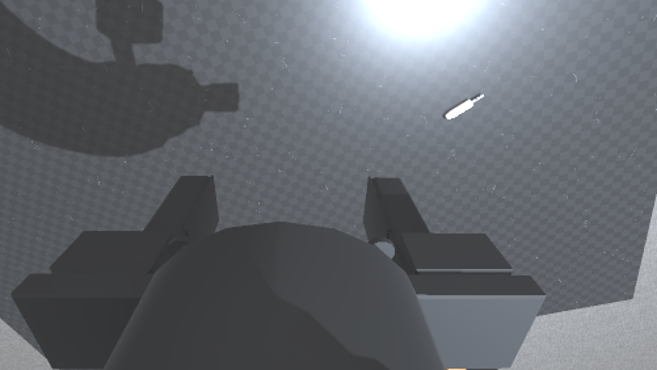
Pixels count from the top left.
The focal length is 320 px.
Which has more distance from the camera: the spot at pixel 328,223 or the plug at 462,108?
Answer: the spot at pixel 328,223
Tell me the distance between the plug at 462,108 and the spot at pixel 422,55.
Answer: around 7.2 centimetres
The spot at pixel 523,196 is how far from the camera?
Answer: around 43.0 centimetres
